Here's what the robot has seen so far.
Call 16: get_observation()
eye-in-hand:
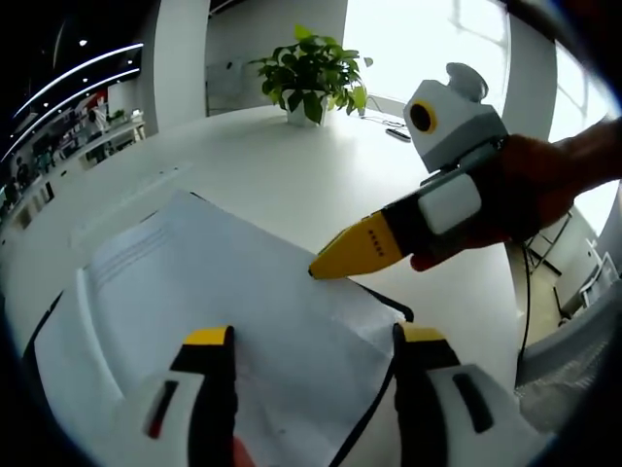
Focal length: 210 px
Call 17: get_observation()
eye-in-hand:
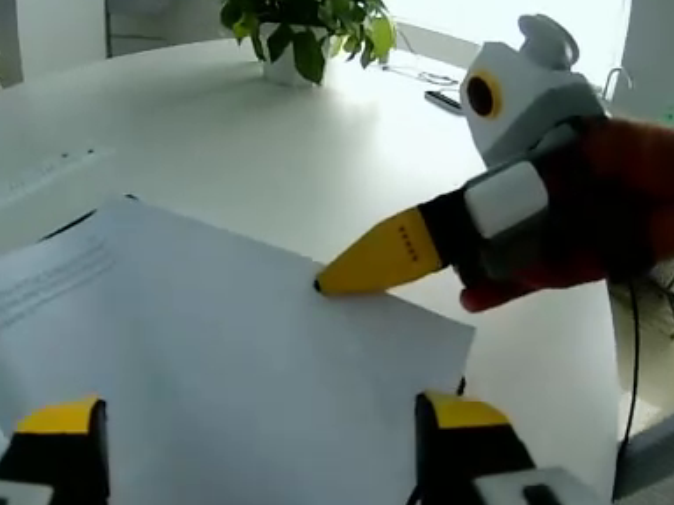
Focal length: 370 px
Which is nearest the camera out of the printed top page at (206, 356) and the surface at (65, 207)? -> printed top page at (206, 356)
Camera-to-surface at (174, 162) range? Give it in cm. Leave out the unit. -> 36.4
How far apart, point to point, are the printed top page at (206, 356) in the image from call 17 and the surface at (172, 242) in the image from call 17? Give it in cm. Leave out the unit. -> 11.0
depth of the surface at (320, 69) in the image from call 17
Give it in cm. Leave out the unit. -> 59.5
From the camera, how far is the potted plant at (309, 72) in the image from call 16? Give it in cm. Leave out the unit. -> 46.5
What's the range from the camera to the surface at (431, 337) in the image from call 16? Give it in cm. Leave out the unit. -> 8.1
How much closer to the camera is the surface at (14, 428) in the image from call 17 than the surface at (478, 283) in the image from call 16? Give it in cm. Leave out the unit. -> 5.9
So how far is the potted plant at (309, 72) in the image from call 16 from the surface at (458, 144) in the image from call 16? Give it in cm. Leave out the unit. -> 55.6
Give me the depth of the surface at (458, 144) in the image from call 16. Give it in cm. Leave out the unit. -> 10.4
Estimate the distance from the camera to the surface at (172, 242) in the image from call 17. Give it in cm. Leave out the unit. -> 25.6
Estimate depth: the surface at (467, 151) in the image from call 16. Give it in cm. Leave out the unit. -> 9.9
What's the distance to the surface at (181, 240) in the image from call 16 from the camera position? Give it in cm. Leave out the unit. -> 18.1
